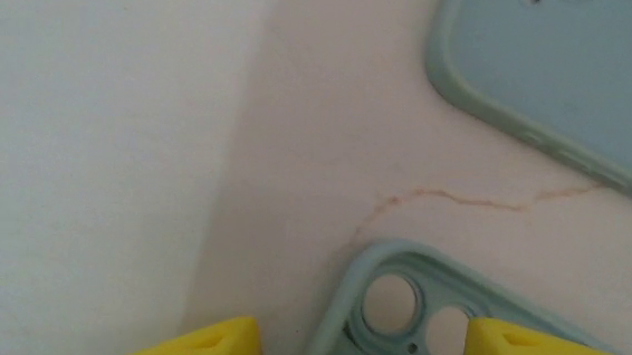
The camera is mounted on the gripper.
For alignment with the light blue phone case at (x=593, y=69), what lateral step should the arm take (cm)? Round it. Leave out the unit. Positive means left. -7
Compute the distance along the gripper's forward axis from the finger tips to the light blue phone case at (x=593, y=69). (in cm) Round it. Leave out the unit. 6
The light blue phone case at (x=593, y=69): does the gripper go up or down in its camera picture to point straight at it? up
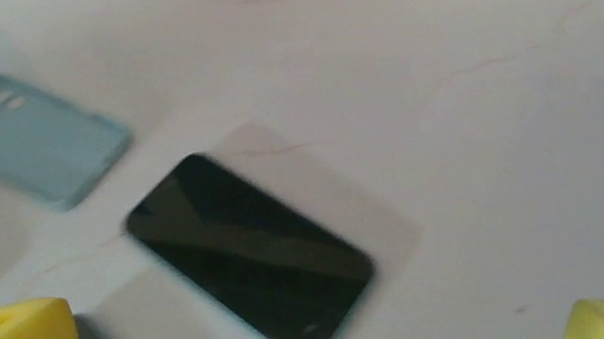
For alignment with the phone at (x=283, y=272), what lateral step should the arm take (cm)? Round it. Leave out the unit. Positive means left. 2
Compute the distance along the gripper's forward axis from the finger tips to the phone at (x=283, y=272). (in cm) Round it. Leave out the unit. 14
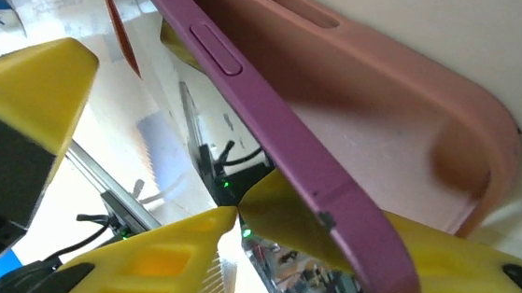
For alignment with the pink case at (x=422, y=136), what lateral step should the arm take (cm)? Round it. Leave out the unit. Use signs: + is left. -3
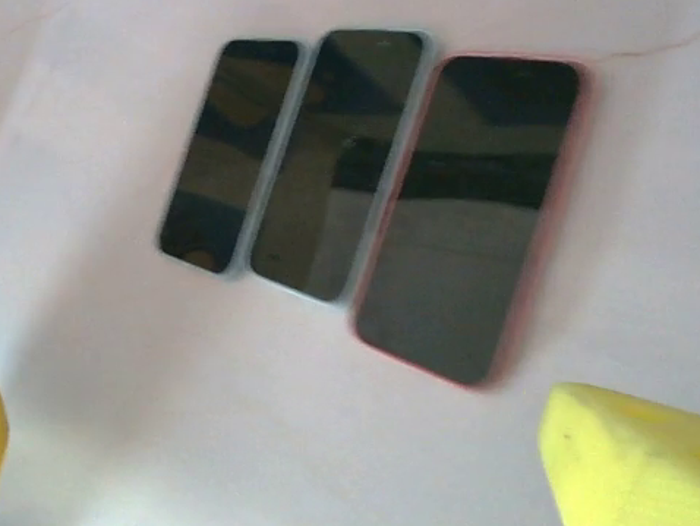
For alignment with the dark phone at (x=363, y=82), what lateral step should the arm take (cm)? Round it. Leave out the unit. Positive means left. -5
